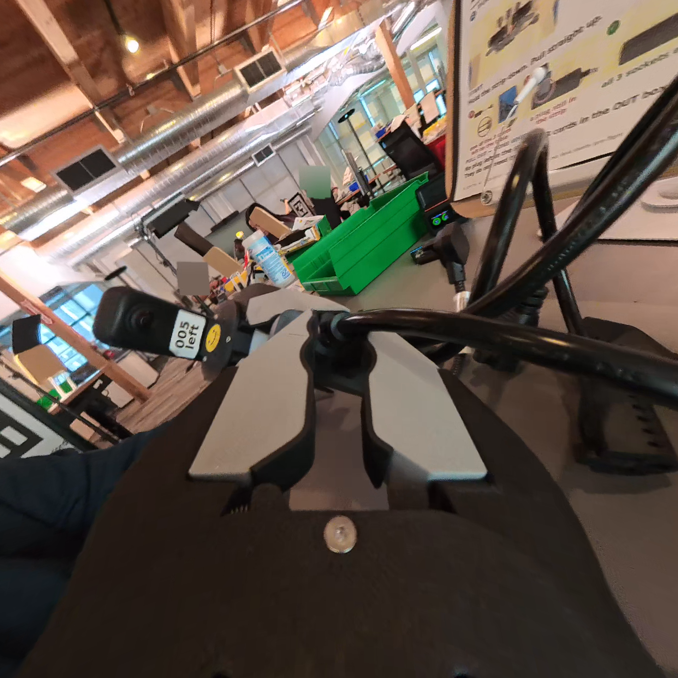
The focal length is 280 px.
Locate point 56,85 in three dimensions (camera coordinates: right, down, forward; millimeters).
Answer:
(-3050, -2737, 3069)

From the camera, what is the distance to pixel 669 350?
0.164 m

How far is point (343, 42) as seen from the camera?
4403 mm

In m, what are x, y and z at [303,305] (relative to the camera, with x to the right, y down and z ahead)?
(-0.024, -0.022, 0.191)

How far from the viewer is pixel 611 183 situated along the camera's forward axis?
0.243 feet

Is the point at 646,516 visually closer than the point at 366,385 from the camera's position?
No

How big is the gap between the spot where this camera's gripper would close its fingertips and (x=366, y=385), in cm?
7.2

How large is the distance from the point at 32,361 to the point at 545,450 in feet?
8.773

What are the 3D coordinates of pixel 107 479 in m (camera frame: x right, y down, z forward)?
(-0.280, 0.170, 0.343)

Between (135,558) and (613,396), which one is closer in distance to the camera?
(135,558)

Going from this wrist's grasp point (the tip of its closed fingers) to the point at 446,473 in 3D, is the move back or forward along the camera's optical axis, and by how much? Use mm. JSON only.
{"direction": "back", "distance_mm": 89}

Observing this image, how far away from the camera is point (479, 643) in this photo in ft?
0.127

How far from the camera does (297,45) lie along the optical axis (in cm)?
417.8

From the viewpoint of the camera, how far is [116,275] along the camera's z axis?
4.610m

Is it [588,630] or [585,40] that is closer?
[588,630]

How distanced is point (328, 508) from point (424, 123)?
17.229 ft

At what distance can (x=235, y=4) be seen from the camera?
11.656 feet

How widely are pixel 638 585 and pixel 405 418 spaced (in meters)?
0.127

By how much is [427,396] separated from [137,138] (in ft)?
16.863

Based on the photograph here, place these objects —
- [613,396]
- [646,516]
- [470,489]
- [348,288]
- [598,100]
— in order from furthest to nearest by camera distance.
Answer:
[348,288], [598,100], [613,396], [646,516], [470,489]

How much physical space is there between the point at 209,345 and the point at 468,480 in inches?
9.86

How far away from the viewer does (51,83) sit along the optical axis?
3.025 meters

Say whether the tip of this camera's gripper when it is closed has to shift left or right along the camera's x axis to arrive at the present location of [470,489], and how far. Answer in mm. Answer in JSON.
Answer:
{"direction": "right", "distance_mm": 29}

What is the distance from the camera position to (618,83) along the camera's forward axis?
0.190 m

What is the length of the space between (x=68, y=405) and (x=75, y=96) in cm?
377.8

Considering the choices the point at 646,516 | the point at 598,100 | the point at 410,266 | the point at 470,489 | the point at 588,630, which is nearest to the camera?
the point at 588,630

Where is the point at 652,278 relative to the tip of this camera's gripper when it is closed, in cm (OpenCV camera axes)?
(23.4, -3.0, 5.9)
